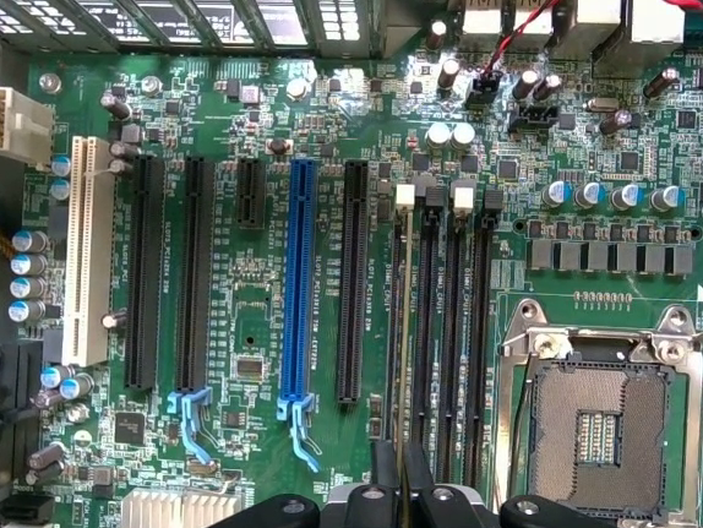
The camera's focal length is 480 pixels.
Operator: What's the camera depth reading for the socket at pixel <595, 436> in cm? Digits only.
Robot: 17.9
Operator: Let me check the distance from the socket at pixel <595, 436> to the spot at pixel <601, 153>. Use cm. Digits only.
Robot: 10.9
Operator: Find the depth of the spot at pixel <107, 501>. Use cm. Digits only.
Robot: 19.2
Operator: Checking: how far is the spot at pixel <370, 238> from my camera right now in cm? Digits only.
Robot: 18.9
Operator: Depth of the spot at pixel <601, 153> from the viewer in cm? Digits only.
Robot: 18.4
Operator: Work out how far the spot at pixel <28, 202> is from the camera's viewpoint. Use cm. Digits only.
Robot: 19.7
